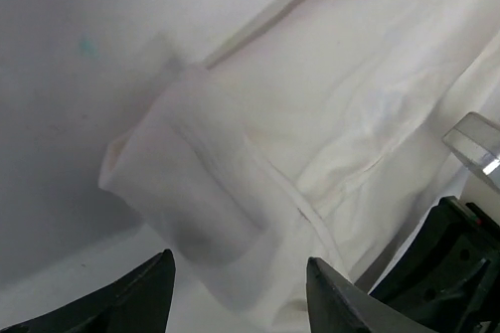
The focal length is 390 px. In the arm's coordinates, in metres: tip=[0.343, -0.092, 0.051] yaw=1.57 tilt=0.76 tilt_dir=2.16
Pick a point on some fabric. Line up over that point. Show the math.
Fabric: at (283, 155)
Spot straight below the gripper: (205, 237)
Offset right in the picture ≈ 0.049 m
Offset up in the picture ≈ 0.025 m
Picture right, in the arm's axes = (cos(yaw), sin(yaw)) = (cos(1.57), sin(1.57)) = (0.001, 1.000)
Picture up, in the arm's axes = (-sin(yaw), cos(yaw)) = (-1.000, 0.001)
Move = offset right × picture right + offset up × picture up = 0.049 × (0.001, 1.000) + 0.025 × (-1.000, 0.001) = (-0.025, 0.049) m
New position = tip + move = (0.343, -0.092) + (-0.025, 0.049) = (0.318, -0.043) m
Length of the move = √((-0.025)² + 0.049²) = 0.055 m
Lined up to begin with (within 0.02 m)? 0.055 ≥ 0.02, so no
